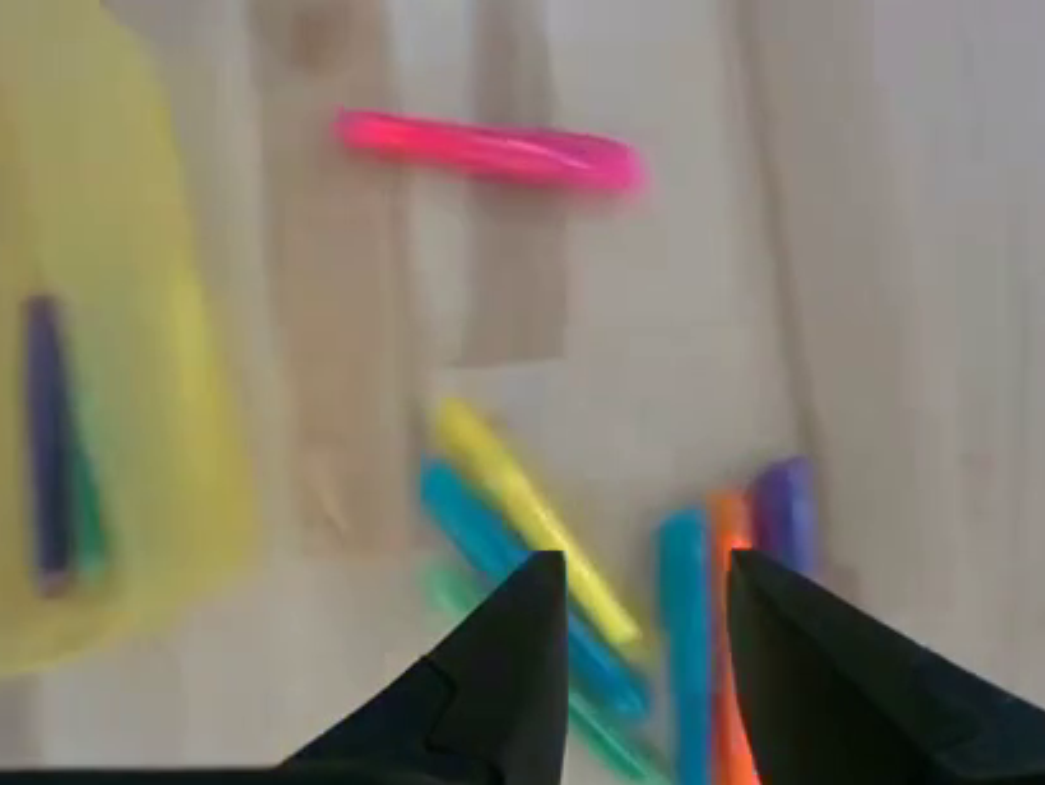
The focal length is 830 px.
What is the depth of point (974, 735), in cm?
6.2
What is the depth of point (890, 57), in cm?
21.1
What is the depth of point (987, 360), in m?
0.21
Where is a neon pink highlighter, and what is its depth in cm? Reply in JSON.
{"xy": [493, 154], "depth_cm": 22.1}
